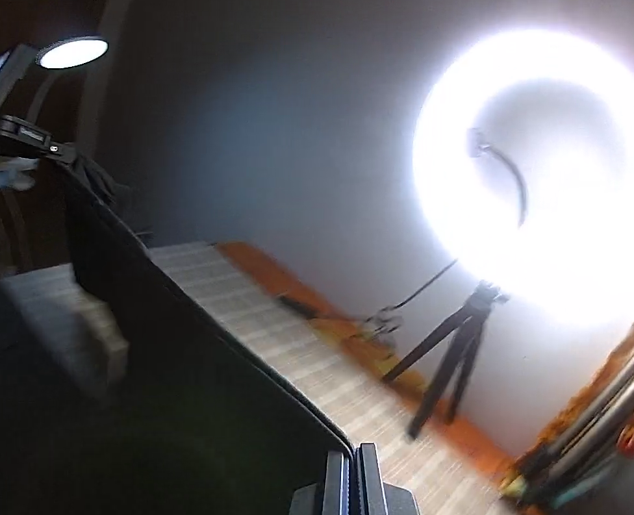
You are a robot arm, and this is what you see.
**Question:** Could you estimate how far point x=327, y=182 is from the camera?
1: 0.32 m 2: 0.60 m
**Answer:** 2

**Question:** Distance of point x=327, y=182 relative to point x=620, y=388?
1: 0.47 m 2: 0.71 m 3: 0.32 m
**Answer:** 1

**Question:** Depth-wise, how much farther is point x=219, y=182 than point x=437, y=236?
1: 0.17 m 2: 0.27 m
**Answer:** 2

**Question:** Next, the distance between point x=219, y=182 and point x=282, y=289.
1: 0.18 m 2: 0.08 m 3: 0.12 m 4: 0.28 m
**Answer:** 4

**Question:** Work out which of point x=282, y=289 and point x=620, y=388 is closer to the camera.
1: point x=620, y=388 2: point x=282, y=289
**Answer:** 1

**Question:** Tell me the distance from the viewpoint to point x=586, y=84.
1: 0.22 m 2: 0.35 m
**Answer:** 2

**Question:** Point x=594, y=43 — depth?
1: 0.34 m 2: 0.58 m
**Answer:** 1

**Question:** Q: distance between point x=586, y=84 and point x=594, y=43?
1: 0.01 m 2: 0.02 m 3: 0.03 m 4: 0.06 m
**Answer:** 4

